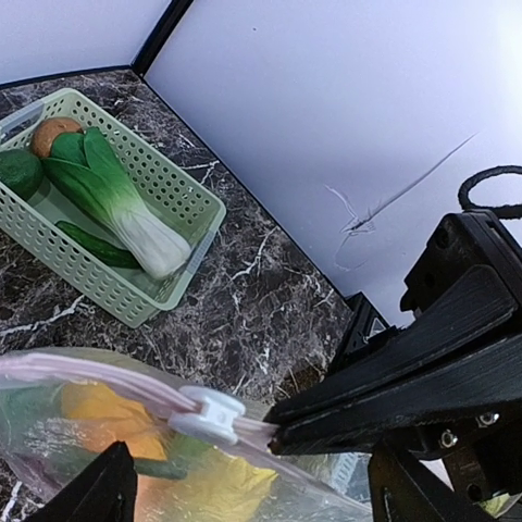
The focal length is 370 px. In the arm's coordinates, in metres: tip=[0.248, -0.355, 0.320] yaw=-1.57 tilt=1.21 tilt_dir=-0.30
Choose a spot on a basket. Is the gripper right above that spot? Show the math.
Basket: at (132, 296)
Where the gripper would land: (254, 460)
Offset right in the image ≈ 0.025 m, after correcting for the viewing angle (in raw pixels, the point is left of the landing spot)
Offset up in the image ≈ 0.195 m
Image right, in the arm's axes = (cos(yaw), sin(yaw)) = (cos(-1.57), sin(-1.57)) = (0.001, -1.000)
Image up, in the arm's axes = (-sin(yaw), cos(yaw)) = (1.000, 0.001)
Move = offset right × image right + offset up × image up = 0.025 × (0.001, -1.000) + 0.195 × (1.000, 0.001) = (0.195, -0.025) m
Target = tip + move = (0.248, -0.355) + (0.195, -0.025) = (0.443, -0.380) m
Distance to move = √(0.195² + (-0.025)²) = 0.197 m
Lined up (within 0.02 m)? 0.197 ≥ 0.02, so no
